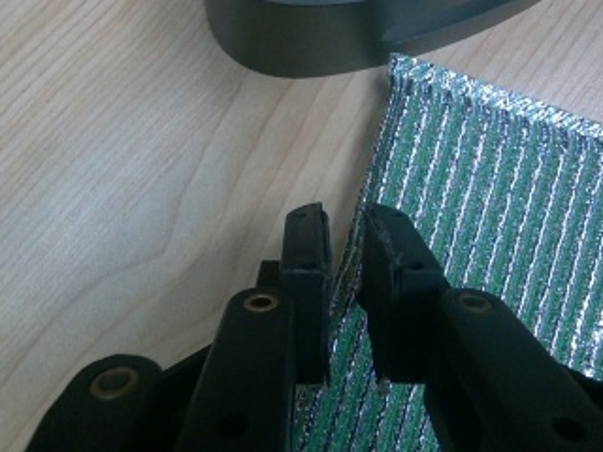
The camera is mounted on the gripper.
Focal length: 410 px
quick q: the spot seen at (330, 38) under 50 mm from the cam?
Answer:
No
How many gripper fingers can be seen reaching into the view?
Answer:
Two gripper fingers can be seen.
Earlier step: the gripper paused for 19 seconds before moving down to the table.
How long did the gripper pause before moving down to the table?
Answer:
19 seconds
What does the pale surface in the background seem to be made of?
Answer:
It seems to be made of wood or a wood-look laminate.
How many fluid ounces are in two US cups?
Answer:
There are 16 US fluid ounces in two US cups.
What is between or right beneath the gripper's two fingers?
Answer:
The edge of a striped cloth or pad
